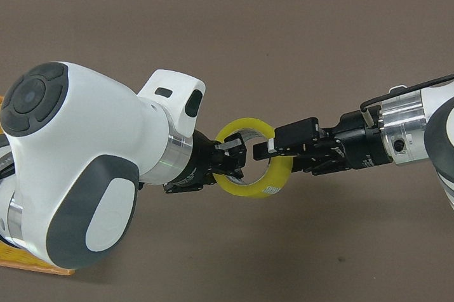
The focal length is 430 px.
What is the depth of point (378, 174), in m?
0.85
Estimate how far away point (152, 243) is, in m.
0.84
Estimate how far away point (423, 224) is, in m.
0.84
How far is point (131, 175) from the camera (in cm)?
39.8
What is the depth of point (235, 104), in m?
0.86
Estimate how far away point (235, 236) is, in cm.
84.1
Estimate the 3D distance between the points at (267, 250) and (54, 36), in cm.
60.4
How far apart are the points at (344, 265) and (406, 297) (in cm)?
13.5
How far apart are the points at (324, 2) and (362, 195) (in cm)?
39.7
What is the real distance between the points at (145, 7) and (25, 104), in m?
0.60
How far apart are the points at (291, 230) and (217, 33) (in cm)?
41.9
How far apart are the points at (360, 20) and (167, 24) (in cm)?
39.2
